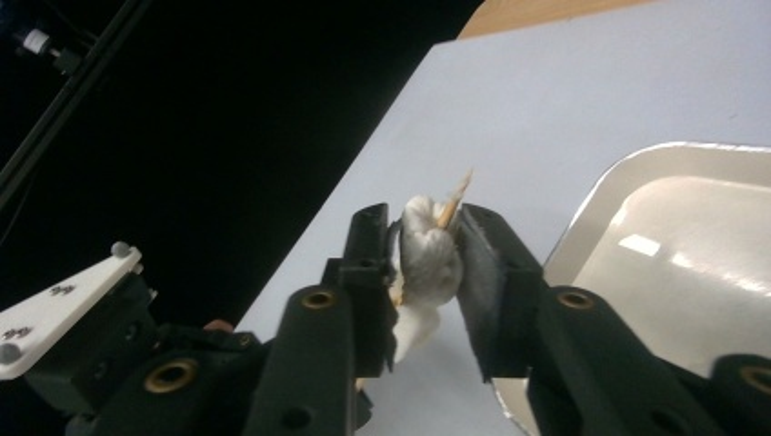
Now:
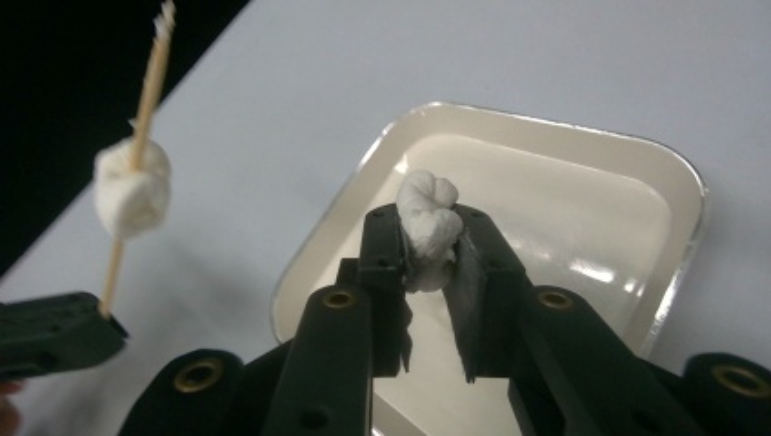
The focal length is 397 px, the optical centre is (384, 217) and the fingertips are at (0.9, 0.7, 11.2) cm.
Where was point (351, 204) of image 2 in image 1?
[566, 262]
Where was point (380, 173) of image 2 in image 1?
[597, 227]
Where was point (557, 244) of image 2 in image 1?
out of view
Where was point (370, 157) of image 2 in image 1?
[582, 210]
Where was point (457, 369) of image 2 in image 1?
out of view
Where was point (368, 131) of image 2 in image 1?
[581, 185]
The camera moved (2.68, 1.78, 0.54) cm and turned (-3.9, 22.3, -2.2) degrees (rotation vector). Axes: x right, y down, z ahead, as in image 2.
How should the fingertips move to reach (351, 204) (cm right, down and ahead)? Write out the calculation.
Match in image 1: (566, 262)
Lens distortion: small
Without the rotation = (566, 262) rotated by (3.9, -22.3, 2.2) degrees = (399, 235)
Disparity in x = 399 − 351 = 48 px
Pixels from centre = 399 − 384 = 15 px
Depth = (focal length × move right − pixels from centre × move ahead) ÷ disparity = (397 × 2.68 − 15 × 0.54) ÷ 48 = (1063.96 − 8.1) ÷ 48 = 1055.86 ÷ 48 = 22.0 cm
Right of the camera = (x − centre x) × depth ÷ focal length = (351 − 384) × 22.0 ÷ 397 = -1.8 cm
Down from the camera = (y − centre y) × depth ÷ focal length = (204 − 217) × 22.0 ÷ 397 = -0.7 cm
Offset = (right, down, depth) − fingertips = (-1.8, -0.7, 22.0) − (0.9, 0.7, 11.2) = (-2.7, -1.4, 10.8) cm
Between the fingers? no
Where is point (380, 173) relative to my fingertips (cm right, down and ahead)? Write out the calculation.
Match in image 1: (597, 227)
Lens distortion: small
Without the rotation = (597, 227) rotated by (3.9, -22.3, 2.2) degrees = (425, 205)
Disparity in x = 425 − 380 = 45 px
Pixels from centre = 425 − 384 = 41 px
Depth = (focal length × move right − pixels from centre × move ahead) ÷ disparity = (397 × 2.68 − 41 × 0.54) ÷ 45 = (1063.96 − 22.14) ÷ 45 = 1041.82 ÷ 45 = 23.2 cm
Right of the camera = (x − centre x) × depth ÷ focal length = (380 − 384) × 23.2 ÷ 397 = -0.2 cm
Down from the camera = (y − centre y) × depth ÷ focal length = (173 − 217) × 23.2 ÷ 397 = -2.6 cm
Offset = (right, down, depth) − fingertips = (-0.2, -2.6, 23.2) − (0.9, 0.7, 11.2) = (-1.1, -3.3, 12.0) cm
Between the fingers? no
